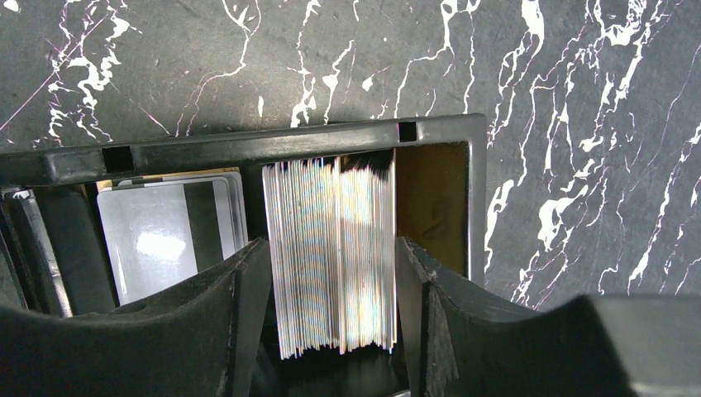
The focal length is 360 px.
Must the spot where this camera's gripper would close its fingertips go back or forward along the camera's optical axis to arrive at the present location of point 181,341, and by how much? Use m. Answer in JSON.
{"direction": "back", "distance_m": 0.085}

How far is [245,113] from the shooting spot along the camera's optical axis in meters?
0.180

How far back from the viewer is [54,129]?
0.507 ft

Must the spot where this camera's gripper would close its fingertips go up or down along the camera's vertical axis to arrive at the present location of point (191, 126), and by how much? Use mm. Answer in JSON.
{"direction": "up", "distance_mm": 54}

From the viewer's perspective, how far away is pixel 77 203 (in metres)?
0.128

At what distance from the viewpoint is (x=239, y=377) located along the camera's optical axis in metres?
0.098

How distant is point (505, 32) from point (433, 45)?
53 millimetres

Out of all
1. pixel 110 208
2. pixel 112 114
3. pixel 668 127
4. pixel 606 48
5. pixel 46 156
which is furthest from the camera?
pixel 668 127

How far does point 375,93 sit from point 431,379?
15.6 centimetres

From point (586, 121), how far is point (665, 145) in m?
0.096

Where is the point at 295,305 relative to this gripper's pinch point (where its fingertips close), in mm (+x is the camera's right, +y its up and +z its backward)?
(-16, -27, -5)

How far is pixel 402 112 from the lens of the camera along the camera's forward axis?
0.684ft

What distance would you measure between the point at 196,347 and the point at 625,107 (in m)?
0.327

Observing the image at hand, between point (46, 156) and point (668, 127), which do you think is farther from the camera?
point (668, 127)

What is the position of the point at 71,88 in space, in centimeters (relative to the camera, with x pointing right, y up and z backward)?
(-12.1, 4.9, -15.4)

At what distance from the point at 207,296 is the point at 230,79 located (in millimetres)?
126

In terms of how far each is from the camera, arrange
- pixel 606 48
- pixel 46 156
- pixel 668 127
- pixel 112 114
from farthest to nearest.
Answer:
pixel 668 127 > pixel 606 48 > pixel 112 114 > pixel 46 156

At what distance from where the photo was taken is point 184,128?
0.172 m

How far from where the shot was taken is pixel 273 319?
0.155 m

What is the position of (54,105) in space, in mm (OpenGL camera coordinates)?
(-128, 42, -153)

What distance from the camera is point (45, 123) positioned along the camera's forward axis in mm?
153

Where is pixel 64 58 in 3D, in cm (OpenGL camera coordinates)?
(-12.2, 6.1, -15.1)

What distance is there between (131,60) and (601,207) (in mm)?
330

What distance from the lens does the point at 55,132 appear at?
0.508ft

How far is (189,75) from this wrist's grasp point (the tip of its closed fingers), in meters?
0.105

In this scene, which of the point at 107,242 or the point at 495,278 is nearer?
the point at 107,242

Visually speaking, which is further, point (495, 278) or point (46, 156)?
point (495, 278)
